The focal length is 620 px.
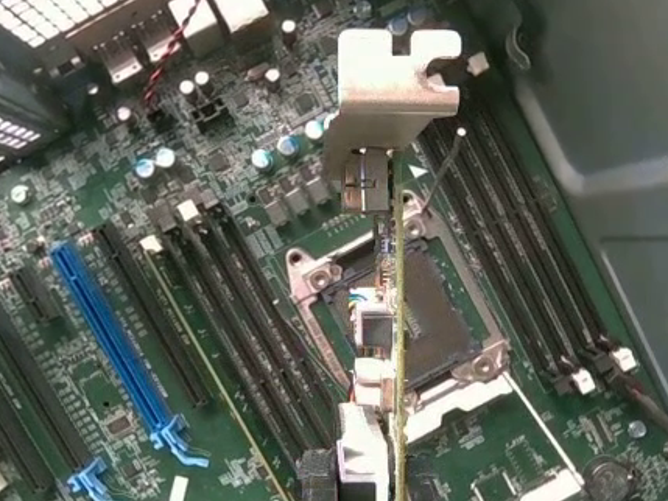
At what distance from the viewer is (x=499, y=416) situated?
0.279 meters

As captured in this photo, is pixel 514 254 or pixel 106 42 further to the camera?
pixel 514 254

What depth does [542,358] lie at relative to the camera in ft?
0.906

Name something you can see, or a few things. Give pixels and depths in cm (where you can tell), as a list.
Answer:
- gpu (394, 310)
- motherboard (22, 266): 26.8 cm
- processor socket (435, 319): 27.6 cm

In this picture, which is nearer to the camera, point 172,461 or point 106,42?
point 106,42

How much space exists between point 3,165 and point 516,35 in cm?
22.2

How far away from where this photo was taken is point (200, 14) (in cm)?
24.5

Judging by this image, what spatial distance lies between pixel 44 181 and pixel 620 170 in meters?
0.238

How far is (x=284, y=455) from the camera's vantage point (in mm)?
271

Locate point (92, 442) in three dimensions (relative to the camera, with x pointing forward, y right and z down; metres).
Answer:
(0.271, -0.109, 0.087)

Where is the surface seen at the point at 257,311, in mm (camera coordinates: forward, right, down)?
(271, -34, 28)

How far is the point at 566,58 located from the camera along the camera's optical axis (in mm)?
234

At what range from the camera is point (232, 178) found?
273 millimetres

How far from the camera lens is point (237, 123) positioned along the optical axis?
0.273 metres

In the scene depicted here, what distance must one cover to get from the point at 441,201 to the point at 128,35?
15.0 cm

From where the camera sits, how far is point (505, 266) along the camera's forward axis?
27.7 cm

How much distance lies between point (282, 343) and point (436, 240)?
0.272ft

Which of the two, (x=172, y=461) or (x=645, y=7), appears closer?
(x=645, y=7)
